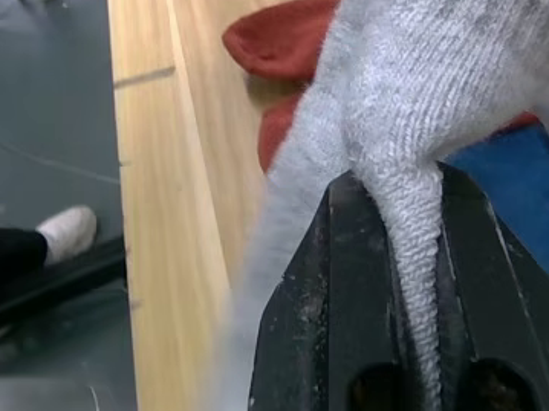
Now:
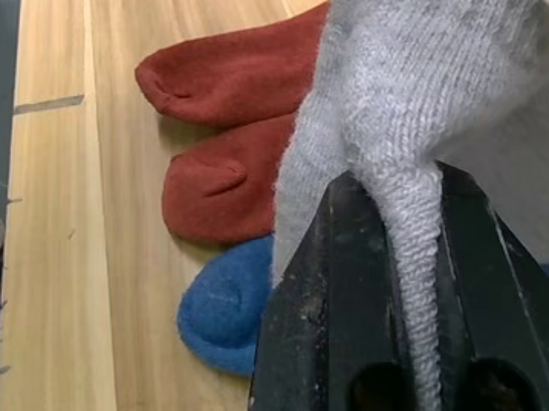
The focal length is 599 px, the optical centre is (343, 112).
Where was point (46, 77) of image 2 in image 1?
[139, 55]
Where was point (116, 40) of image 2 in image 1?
[198, 15]
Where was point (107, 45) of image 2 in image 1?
[190, 20]
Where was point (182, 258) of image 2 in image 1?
hidden
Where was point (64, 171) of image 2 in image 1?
[166, 134]
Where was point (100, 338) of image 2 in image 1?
[217, 274]
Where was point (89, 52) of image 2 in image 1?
[174, 28]
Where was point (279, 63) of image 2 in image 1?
hidden
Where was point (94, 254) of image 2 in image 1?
[202, 203]
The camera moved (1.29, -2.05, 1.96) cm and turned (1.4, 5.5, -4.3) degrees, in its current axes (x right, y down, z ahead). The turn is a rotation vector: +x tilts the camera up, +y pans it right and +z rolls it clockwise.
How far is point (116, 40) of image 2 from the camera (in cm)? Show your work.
Match in image 1: (198, 15)
Lens distortion: small
Without the rotation = (198, 15) rotated by (-1.4, -5.5, 4.3) degrees = (144, 14)
Shift in x = 144 - 116 = 28 px
Pixels from centre = 144 - 343 = -199 px
Depth = (focal length * move right - pixels from centre * move ahead) / shift = (599 * 1.29 - (-199) * 1.96) / 28 = (772.71 - (-390.04)) / 28 = 1162.75 / 28 = 41.5 cm
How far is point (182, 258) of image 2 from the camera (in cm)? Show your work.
Match in image 1: hidden, so can't triangulate
Estimated depth: about 29.4 cm
